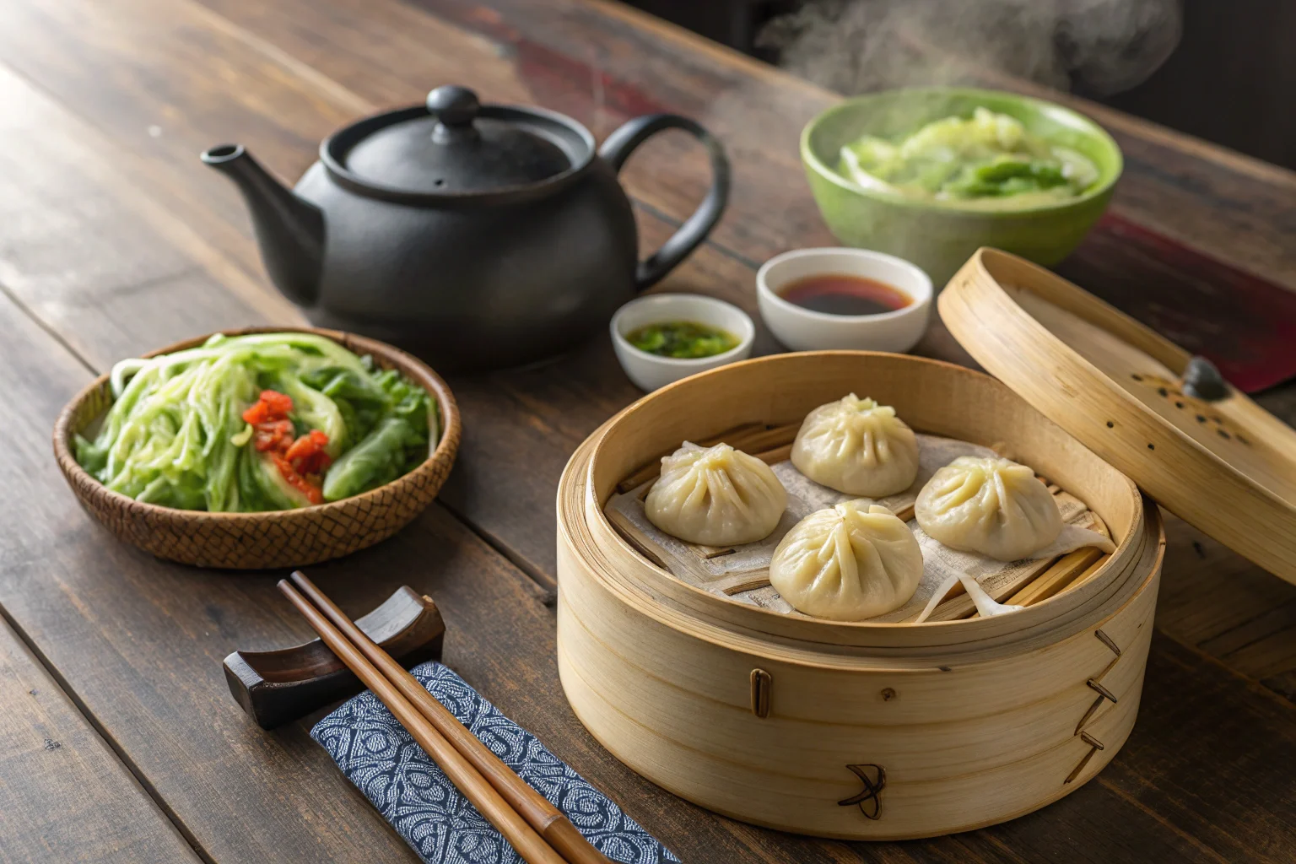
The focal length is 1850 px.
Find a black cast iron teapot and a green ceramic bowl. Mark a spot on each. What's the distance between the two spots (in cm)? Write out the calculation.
Black cast iron teapot: at (467, 227), depth: about 78.5 cm
Green ceramic bowl: at (952, 219), depth: about 84.8 cm
Difference in the image plane: about 21.6 cm
Depth difference = 84.8 - 78.5 = 6.3 cm
Distance = sqrt(difference in the image plane^2 + depth difference^2) = sqrt(21.6^2 + 6.3^2) = 22.5 cm
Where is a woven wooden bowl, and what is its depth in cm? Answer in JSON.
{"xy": [280, 525], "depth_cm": 69.2}
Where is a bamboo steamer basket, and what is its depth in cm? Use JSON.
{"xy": [849, 679], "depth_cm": 58.6}
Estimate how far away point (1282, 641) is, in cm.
70.0
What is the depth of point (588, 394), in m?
0.83
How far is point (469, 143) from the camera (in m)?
0.80
